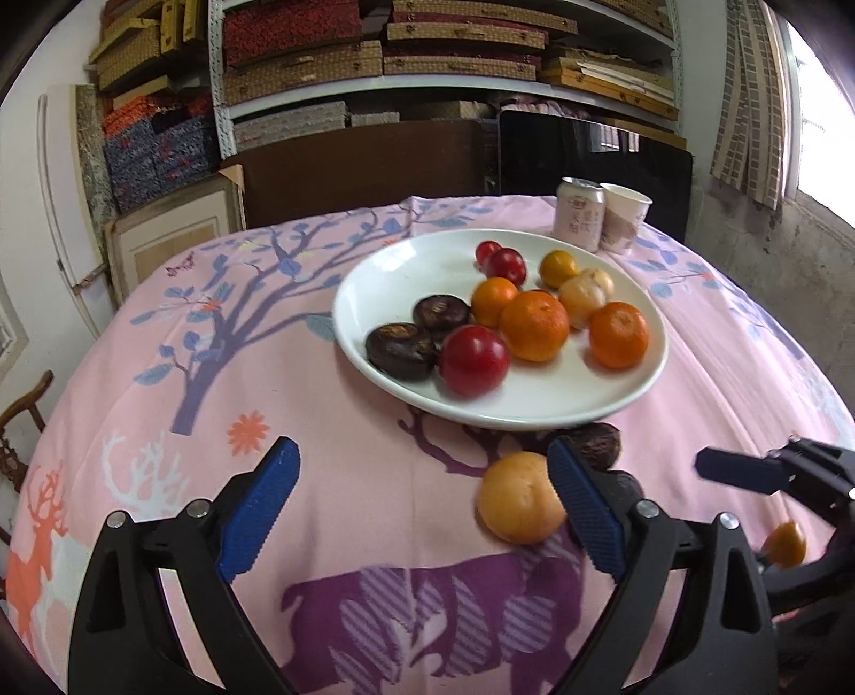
What's the actual width across the large orange at [533, 324]?
Answer: ~44 millimetres
What's the camera's distance to the paper cup?
Answer: ~326 millimetres
